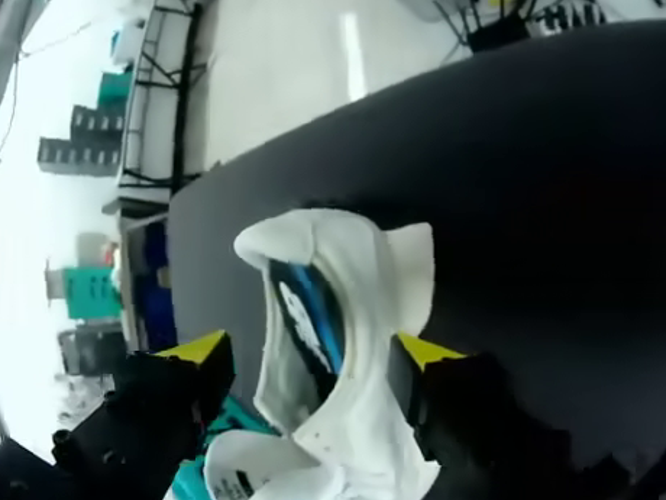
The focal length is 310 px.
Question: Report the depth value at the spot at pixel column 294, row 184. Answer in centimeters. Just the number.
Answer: 31.1

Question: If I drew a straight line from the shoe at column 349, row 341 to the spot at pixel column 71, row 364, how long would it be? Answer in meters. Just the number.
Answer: 2.707

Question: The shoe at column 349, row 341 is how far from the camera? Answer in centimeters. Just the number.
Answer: 16.1

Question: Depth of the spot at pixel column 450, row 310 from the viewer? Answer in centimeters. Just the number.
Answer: 19.8

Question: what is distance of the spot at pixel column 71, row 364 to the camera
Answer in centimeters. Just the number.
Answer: 165.0

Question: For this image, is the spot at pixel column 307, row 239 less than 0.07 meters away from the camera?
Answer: No.

